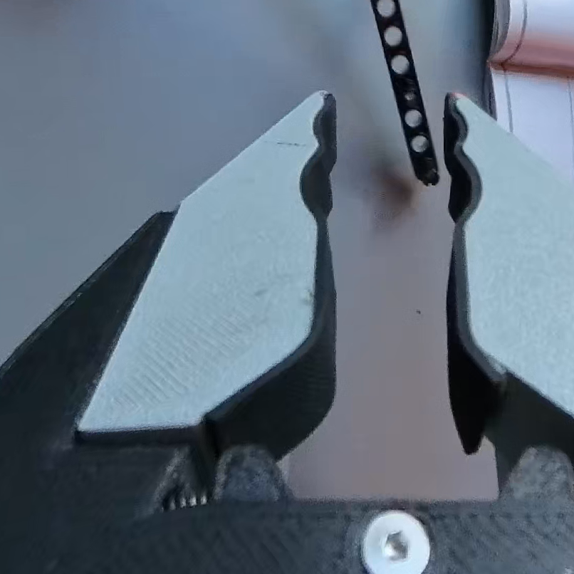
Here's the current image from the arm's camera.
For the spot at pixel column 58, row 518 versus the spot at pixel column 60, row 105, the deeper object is the spot at pixel column 60, row 105.
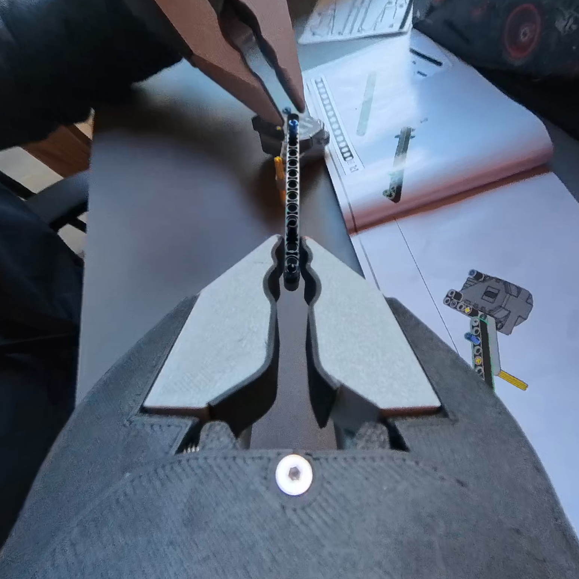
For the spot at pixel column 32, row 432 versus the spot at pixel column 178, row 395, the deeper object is the spot at pixel column 32, row 432.
